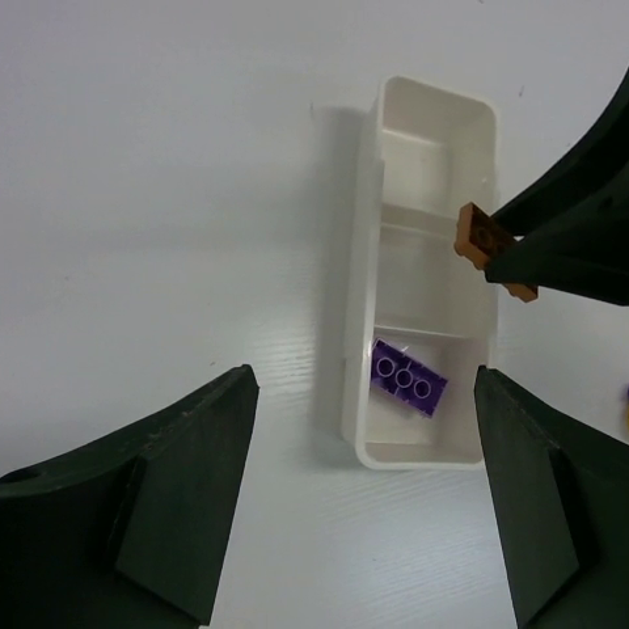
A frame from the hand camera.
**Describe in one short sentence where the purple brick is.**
The purple brick is in the bottom compartment of the white tray.

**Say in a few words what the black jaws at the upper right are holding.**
An orange-brown toy brick

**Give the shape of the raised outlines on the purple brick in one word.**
Round

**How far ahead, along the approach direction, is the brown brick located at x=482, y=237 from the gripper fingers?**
136 millimetres

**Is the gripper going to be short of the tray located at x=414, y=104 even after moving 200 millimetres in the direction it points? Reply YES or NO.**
YES

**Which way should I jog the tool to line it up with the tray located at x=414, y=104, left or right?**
right

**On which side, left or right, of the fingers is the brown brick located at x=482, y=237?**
right

